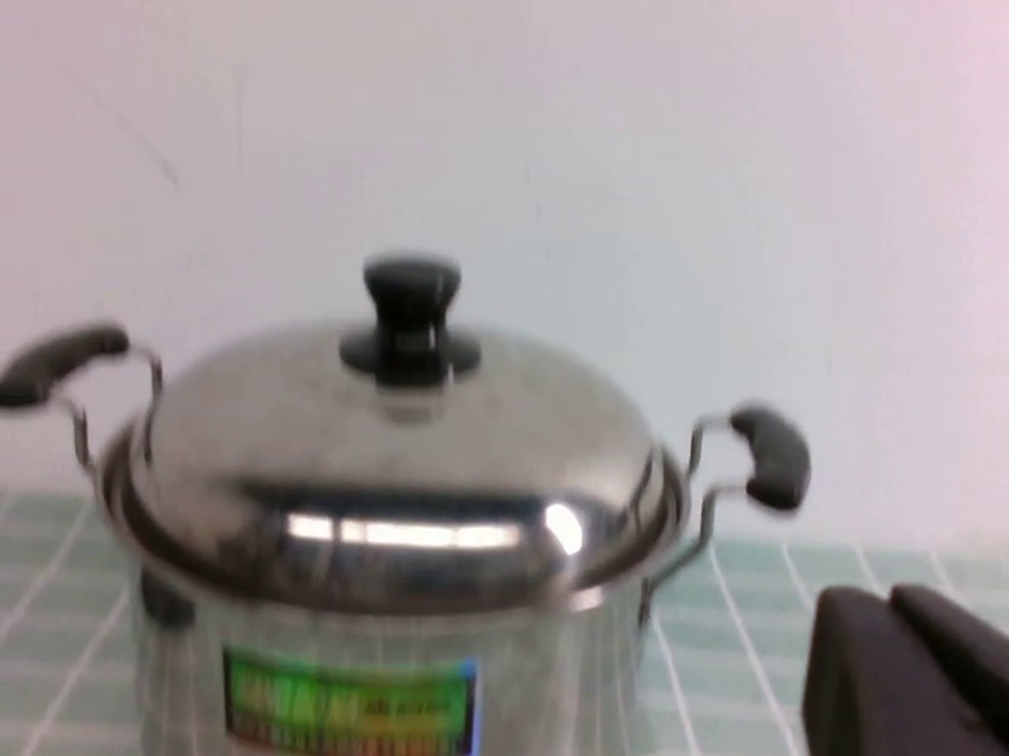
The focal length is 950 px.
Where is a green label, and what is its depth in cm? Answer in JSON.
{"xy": [286, 707], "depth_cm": 30.4}
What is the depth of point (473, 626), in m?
0.296
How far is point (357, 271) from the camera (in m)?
0.558
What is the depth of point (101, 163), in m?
0.528
